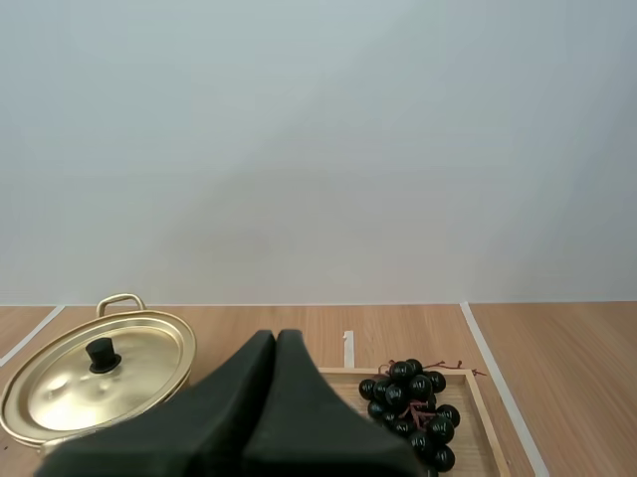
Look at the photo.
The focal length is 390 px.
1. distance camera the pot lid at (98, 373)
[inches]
14.2 inches.
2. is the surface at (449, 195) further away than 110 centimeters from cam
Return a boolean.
False
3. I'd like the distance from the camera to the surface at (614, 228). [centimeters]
48.6 centimeters.
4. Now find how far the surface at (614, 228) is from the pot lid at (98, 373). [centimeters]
61.0 centimeters.
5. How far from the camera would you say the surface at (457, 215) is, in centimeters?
49.2 centimeters.
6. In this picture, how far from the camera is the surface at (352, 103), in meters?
0.436 meters.
